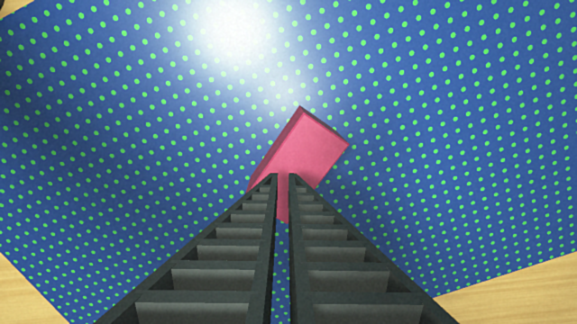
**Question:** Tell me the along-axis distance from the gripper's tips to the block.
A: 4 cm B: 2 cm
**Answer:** B: 2 cm

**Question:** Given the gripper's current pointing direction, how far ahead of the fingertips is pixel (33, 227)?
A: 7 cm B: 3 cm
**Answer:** A: 7 cm

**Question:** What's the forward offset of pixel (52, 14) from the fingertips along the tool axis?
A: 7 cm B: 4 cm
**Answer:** A: 7 cm

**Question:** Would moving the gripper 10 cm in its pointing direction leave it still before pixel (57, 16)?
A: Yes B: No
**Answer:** B: No

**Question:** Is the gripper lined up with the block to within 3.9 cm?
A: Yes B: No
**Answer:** A: Yes

